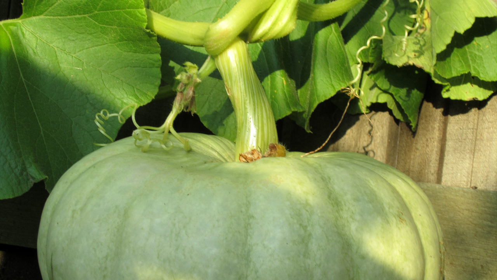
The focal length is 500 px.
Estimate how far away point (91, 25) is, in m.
0.418
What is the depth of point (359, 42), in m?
0.499
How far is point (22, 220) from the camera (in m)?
0.532
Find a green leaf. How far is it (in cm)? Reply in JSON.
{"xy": [317, 65], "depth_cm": 47.9}
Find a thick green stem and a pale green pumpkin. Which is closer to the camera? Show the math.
Thick green stem: pixel (246, 100), depth ≈ 38.2 cm
Pale green pumpkin: pixel (234, 217), depth ≈ 31.1 cm
Compare the depths: 31.1 < 38.2
Answer: pale green pumpkin
